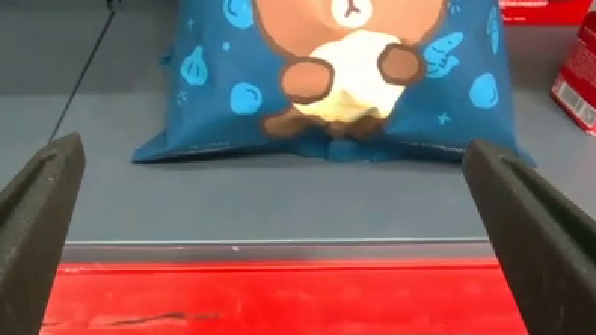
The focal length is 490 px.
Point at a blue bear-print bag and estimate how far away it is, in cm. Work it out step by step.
Position in the image: (340, 62)
Opposite edges: (177, 28), (501, 28)
Apparent span = 501 - 177 = 324 px
Actual span: about 16.3 cm
Depth = focal length * actual span / apparent span = 490 * 16.3 / 324 = 24.7 cm
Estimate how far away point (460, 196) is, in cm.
25.0
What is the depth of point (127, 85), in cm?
34.4
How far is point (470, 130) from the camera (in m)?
0.242
